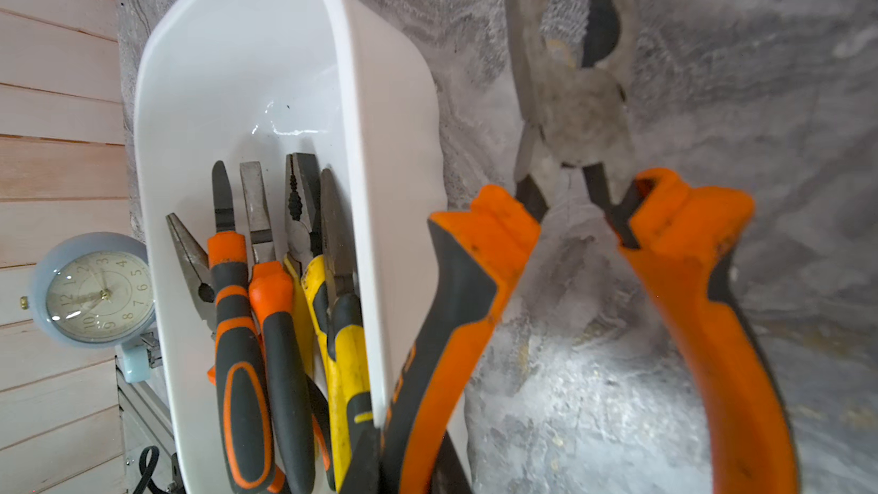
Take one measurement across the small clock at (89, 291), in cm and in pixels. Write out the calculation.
Actual size: about 8.2 cm
Edge pixels: (81, 235), (97, 347)
Size in pixels = sqrt((97 - 81)^2 + (347 - 235)^2) = 113 px
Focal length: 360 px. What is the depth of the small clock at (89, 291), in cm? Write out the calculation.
Distance from the camera = focal length * actual size / size in pixels = 360 * 8.2 / 113 = 26.1 cm
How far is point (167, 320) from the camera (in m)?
0.187
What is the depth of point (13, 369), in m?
0.423
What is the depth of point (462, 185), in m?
0.147
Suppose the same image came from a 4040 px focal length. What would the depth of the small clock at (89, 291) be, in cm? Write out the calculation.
Distance from the camera = focal length * actual size / size in pixels = 4040 * 8.2 / 113 = 293.2 cm
